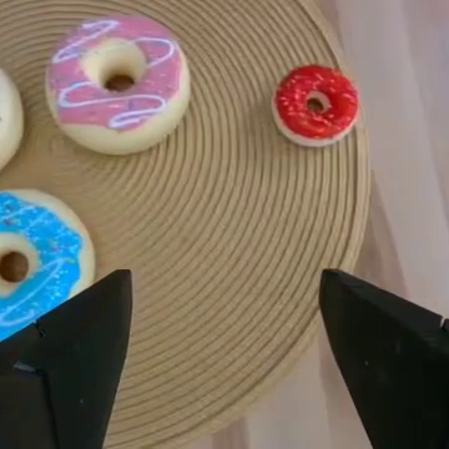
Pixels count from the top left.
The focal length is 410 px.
Does the smaller sprinkled donut near [314, 101] measure wider than 0.02 metres across?
A. Yes
B. No

A.

Depth of the smaller sprinkled donut near [314, 101] from the viewer?
A. 0.23 metres
B. 0.40 metres

A.

